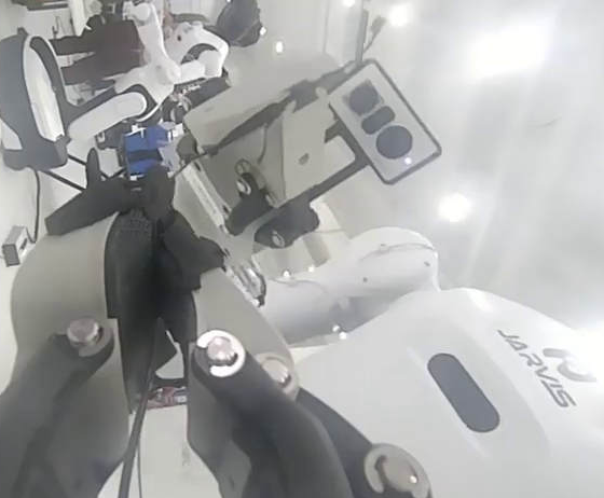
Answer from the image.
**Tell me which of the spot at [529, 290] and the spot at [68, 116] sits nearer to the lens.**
the spot at [68, 116]

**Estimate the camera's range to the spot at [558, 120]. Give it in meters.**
approximately 4.5 m

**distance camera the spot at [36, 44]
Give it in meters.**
approximately 2.0 m

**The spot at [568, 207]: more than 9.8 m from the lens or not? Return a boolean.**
false

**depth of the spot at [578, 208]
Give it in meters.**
approximately 4.6 m

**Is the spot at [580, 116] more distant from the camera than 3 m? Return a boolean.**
true

